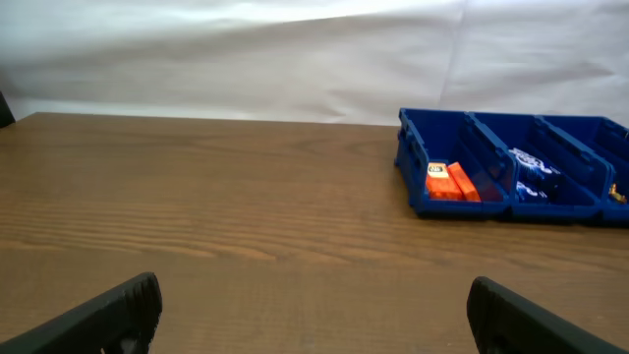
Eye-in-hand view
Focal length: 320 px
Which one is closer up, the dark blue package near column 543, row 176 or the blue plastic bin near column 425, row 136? The dark blue package
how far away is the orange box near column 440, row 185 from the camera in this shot 38.2 cm
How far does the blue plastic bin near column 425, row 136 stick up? 8.5 cm
